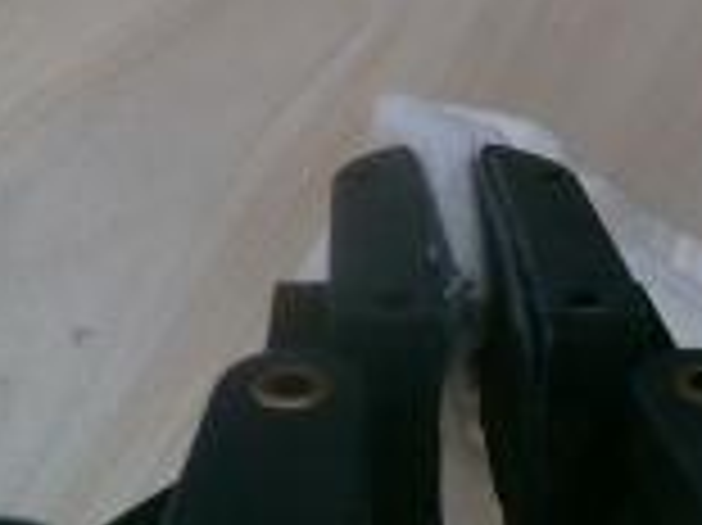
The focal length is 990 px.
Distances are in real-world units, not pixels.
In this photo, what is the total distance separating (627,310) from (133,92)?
139 mm

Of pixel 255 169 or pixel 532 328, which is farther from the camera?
pixel 255 169

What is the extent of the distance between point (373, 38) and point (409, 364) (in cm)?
15.4

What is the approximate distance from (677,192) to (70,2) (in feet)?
0.465

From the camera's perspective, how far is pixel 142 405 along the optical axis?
0.168 metres

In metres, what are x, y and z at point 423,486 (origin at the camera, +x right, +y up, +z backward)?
(0.006, -0.017, -0.078)

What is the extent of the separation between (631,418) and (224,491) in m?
0.030

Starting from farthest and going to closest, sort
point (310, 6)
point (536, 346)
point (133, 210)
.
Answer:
point (310, 6), point (133, 210), point (536, 346)

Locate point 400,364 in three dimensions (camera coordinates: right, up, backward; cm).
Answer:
(0.4, -0.8, -7.7)

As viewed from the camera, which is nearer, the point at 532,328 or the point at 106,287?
the point at 532,328

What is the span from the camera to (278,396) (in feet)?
0.235

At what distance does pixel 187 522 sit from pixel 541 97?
7.26 inches

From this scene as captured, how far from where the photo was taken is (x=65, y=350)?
16.8 centimetres

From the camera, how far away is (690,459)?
64 mm

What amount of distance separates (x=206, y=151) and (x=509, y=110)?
0.072 meters

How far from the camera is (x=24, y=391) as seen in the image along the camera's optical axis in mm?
163

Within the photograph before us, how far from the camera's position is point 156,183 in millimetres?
187

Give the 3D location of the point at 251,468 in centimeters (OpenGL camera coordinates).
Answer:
(-0.6, -1.3, -6.4)

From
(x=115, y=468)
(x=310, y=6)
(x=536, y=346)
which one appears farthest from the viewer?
(x=310, y=6)

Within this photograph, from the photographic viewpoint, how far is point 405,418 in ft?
0.256

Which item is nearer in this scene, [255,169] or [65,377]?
[65,377]

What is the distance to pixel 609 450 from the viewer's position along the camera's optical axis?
7.9 cm

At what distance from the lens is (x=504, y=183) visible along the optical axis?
3.77 inches
